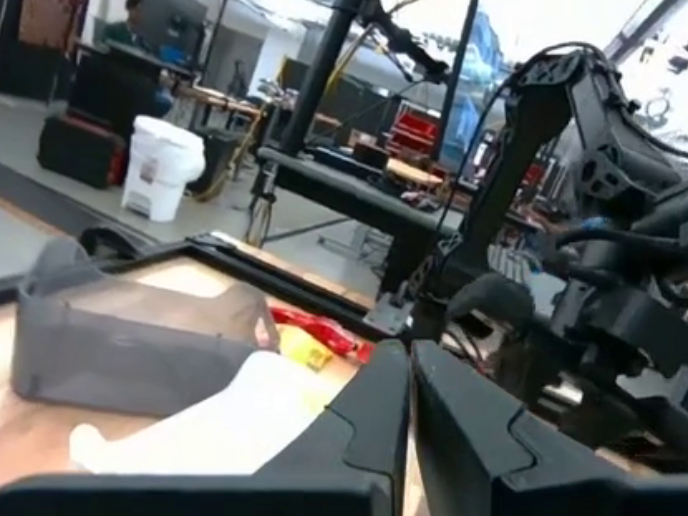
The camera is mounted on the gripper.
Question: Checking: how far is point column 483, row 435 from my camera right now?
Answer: Approximately 6.6 centimetres.

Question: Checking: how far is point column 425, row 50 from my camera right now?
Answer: Approximately 129.3 centimetres.

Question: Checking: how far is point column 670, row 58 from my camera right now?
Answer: Approximately 399.5 centimetres.

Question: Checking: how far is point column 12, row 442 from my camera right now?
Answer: Approximately 35.3 centimetres.

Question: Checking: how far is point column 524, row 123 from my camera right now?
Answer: Approximately 63.6 centimetres.

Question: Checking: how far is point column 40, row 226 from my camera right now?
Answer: Approximately 298.6 centimetres.

